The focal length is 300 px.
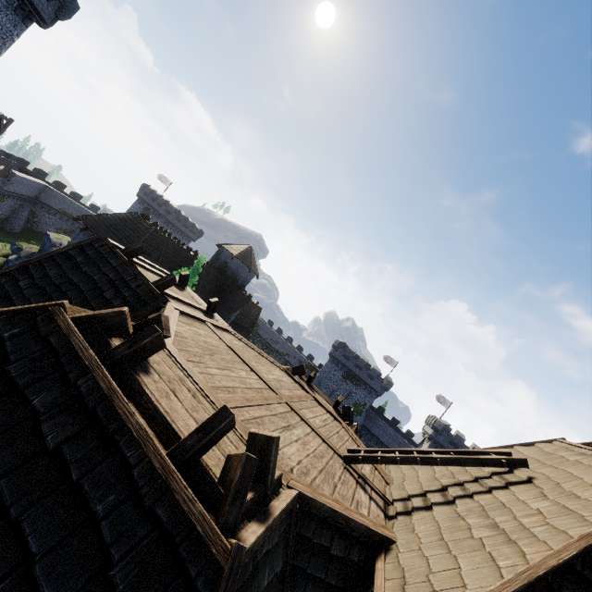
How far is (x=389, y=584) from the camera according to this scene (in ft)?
10.4

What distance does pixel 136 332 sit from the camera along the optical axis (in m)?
3.75

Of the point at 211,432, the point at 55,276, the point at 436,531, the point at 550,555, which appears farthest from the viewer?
the point at 55,276

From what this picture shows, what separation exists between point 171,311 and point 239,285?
29.6 m

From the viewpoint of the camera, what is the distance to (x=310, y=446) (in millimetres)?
5160

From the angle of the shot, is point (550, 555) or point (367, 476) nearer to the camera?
point (550, 555)

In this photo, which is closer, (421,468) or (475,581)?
(475,581)

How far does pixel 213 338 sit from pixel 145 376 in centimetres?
367

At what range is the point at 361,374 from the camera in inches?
1971

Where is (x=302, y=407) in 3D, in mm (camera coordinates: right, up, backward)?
(170, -2732, -7254)

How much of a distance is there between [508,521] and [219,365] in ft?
15.4

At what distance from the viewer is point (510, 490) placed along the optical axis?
4.57 meters

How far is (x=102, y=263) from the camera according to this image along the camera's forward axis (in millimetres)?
6996

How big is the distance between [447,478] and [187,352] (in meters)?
5.57

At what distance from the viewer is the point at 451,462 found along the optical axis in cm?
513

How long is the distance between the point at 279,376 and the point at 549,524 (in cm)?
616

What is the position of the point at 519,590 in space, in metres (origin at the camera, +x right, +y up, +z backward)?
(1.96, -2.59, -2.60)

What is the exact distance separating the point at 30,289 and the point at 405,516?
329 inches

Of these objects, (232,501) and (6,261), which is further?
(6,261)

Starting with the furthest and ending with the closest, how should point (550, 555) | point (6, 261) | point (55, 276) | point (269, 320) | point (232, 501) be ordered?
point (269, 320), point (6, 261), point (55, 276), point (550, 555), point (232, 501)

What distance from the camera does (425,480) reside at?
611 cm

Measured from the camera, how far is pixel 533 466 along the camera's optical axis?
203 inches

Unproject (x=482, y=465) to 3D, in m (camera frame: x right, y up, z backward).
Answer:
(3.14, -2.86, -4.99)
